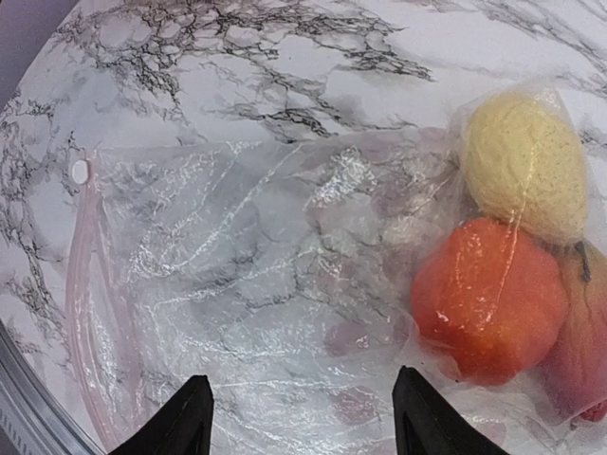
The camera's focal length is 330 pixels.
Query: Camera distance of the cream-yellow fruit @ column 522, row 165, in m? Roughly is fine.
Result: 0.12 m from the camera.
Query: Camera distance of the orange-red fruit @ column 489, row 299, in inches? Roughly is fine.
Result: It's 5 in away.
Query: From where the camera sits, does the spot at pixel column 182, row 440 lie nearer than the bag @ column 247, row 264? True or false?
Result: true
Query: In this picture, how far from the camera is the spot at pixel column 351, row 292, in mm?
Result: It's 188 mm away.
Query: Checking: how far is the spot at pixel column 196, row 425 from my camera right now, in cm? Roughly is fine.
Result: Its depth is about 8 cm.
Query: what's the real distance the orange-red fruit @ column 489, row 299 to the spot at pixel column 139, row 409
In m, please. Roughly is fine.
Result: Roughly 0.24 m.
